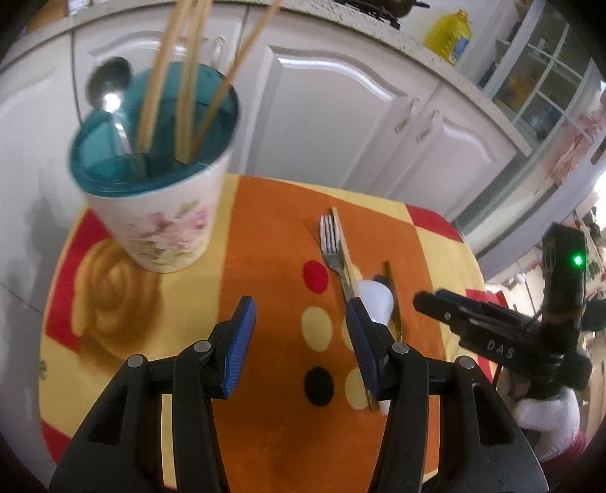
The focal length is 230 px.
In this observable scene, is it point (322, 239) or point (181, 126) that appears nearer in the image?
point (181, 126)

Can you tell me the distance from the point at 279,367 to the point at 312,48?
51.6 centimetres

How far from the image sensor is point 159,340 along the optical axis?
0.503ft

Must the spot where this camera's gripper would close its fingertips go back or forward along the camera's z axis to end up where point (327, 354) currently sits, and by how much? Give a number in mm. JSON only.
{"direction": "forward", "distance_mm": 61}

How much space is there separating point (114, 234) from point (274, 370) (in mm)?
159

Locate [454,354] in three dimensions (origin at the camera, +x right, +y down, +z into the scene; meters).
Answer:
(0.196, 0.134, 0.226)

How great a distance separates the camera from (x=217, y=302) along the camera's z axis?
0.187m

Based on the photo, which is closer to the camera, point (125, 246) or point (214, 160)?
point (214, 160)

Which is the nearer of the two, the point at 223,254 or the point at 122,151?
the point at 122,151

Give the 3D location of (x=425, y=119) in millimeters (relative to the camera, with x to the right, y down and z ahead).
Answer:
(315, -324, 458)

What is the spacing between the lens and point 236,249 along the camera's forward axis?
8.70 inches

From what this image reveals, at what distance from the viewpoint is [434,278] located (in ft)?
0.931

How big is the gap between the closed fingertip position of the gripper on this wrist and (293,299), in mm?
81

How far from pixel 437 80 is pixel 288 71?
1.116 ft

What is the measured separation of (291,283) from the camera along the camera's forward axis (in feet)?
0.718

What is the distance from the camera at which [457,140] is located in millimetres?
498

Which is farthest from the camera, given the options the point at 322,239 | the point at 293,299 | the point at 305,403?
the point at 322,239

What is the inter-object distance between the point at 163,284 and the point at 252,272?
0.274 feet

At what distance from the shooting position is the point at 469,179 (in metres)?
0.622

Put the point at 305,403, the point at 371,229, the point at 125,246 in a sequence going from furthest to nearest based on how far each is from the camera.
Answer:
the point at 371,229, the point at 305,403, the point at 125,246

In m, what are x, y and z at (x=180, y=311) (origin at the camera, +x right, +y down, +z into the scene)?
(-0.100, 0.053, 0.173)

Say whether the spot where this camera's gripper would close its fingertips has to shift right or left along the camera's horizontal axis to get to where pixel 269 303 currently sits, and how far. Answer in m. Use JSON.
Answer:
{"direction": "left", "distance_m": 0.026}

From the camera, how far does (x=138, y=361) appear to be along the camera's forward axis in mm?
63

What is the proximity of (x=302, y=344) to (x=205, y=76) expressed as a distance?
23.3 cm

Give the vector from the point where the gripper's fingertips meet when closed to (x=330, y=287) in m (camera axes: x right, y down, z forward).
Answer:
(0.031, 0.004, 0.099)

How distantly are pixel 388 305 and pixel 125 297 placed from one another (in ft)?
0.836

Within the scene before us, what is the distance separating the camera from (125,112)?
12.3 centimetres
